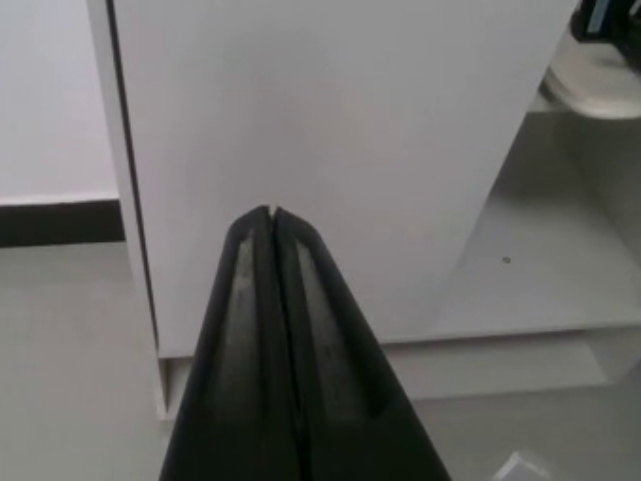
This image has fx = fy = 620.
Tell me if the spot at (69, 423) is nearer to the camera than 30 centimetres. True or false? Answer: false
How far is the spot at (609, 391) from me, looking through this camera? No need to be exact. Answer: 62 centimetres
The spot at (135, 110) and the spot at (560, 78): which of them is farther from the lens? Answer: the spot at (560, 78)
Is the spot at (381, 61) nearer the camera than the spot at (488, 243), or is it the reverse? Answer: the spot at (381, 61)
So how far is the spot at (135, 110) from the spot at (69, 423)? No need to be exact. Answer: 34 centimetres
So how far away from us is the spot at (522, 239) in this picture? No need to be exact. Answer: 54 centimetres
